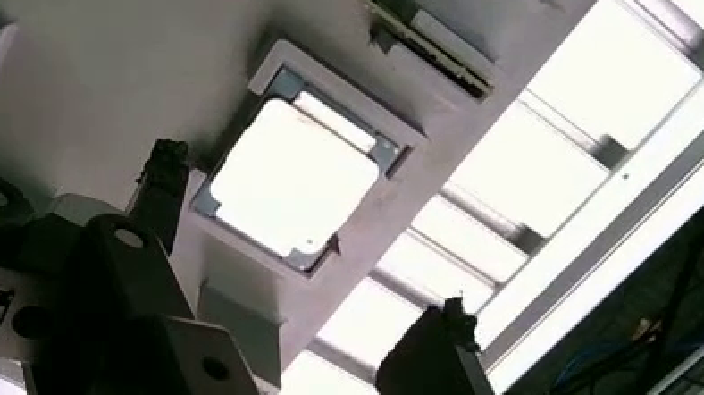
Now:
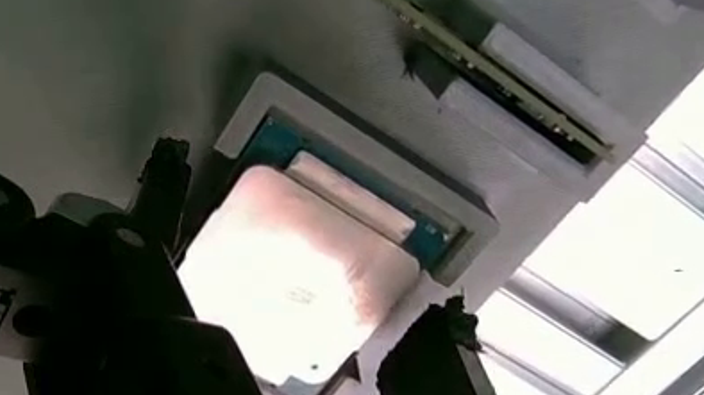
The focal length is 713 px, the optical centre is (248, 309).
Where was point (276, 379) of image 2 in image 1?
[282, 252]
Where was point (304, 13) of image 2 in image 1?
[305, 3]
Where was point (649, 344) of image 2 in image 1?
[545, 240]
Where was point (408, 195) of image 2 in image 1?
[372, 122]
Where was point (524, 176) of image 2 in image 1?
[449, 113]
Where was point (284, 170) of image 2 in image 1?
[292, 103]
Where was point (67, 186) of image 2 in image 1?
[146, 117]
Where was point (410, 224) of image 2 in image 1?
[372, 141]
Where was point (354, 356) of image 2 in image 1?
[336, 236]
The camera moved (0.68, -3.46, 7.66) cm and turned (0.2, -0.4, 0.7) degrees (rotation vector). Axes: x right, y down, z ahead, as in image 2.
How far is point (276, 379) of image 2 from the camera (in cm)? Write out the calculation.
Same point in image 1: (282, 252)
Lens distortion: small
Corrected for the turn = (282, 252) rotated by (-0.2, 0.4, -0.7) degrees = (286, 254)
Parallax in y = 254 - 379 = -125 px
Pixels from centre = 254 - 309 = -55 px
Depth = (focal length * move down - pixels from centre * move ahead) / parallax = (713 * (-3.46) - (-55) * 7.66) / (-125) = (-2466.98 - (-421.3)) / (-125) = -2045.68 / (-125) = 16.4 cm
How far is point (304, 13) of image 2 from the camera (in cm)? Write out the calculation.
Same point in image 1: (305, 3)
Lens distortion: small
Corrected for the turn = (305, 3) rotated by (-0.2, 0.4, -0.7) degrees = (306, 5)
Parallax in y = 5 - 13 = -8 px, too small to triangulate
Depth: about 13.3 cm
